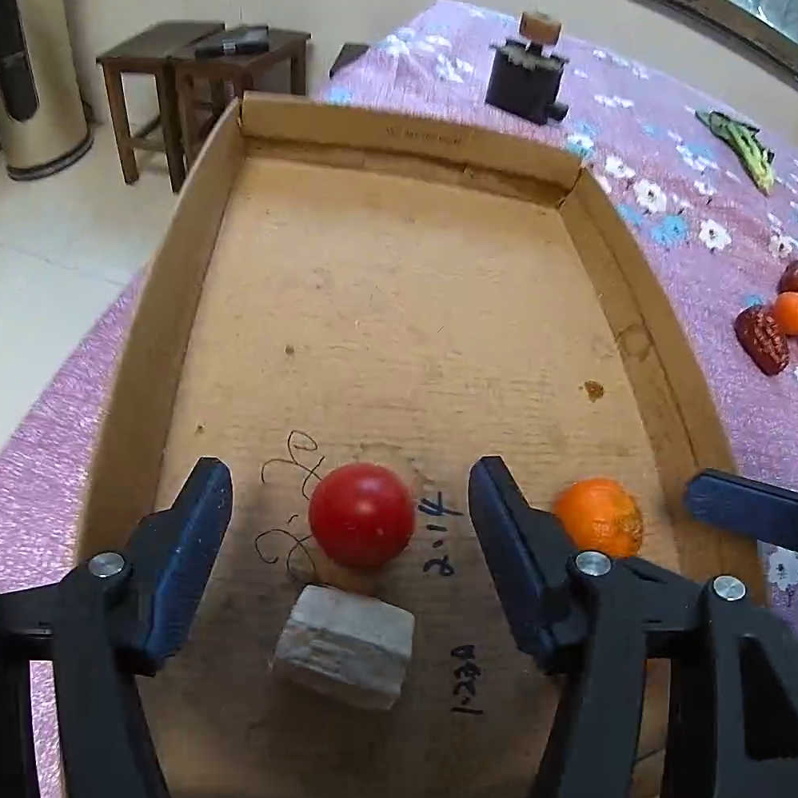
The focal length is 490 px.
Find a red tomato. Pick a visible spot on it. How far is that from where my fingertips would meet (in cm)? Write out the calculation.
Where the fingertips would meet: at (348, 468), depth ≈ 13.1 cm
Red tomato: at (362, 508), depth ≈ 11.8 cm
Forward = object depth - fingertip depth = 11.8 - 13.1 = -1.3 cm
Right of the fingertips ≈ 0.4 cm
Down from the fingertips ≈ 0.7 cm
Total distance = sqrt(forward^2 + right^2 + down^2) = sqrt((-1.3)^2 + 0.4^2 + 0.7^2) = 1.5 cm
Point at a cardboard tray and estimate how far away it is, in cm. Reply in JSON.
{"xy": [420, 296], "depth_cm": 20.9}
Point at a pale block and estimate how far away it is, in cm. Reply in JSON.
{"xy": [349, 646], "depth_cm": 9.9}
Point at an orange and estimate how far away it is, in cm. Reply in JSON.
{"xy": [597, 512], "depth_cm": 12.8}
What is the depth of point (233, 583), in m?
0.127
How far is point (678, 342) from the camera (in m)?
0.179
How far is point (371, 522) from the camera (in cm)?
11.7
